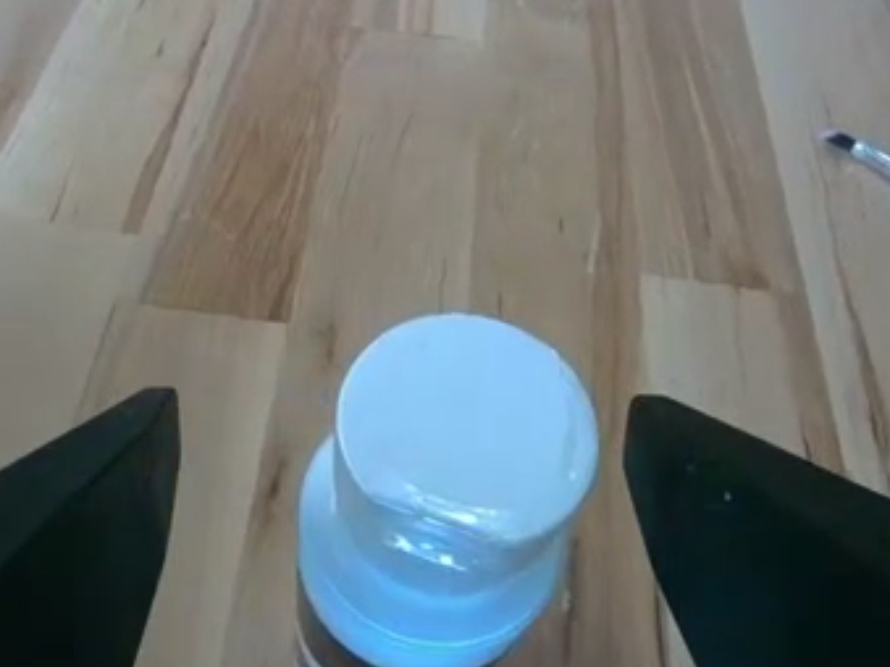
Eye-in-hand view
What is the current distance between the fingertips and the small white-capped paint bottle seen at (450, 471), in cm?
2.5
